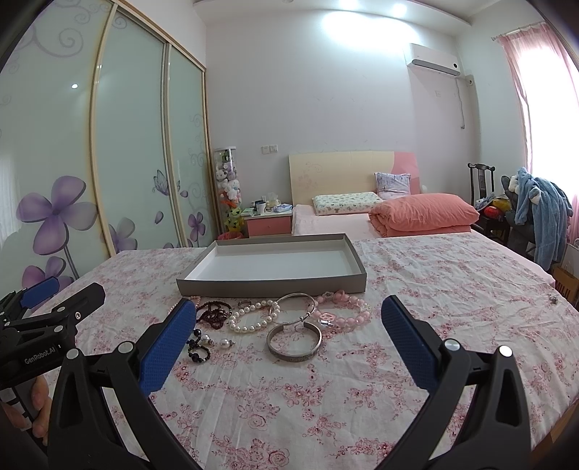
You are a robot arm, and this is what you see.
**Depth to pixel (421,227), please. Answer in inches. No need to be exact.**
46 inches

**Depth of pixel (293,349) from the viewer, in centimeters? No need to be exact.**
24 centimeters

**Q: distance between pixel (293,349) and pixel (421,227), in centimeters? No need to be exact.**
122 centimeters

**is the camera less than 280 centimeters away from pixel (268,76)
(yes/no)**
yes

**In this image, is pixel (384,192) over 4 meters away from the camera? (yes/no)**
no

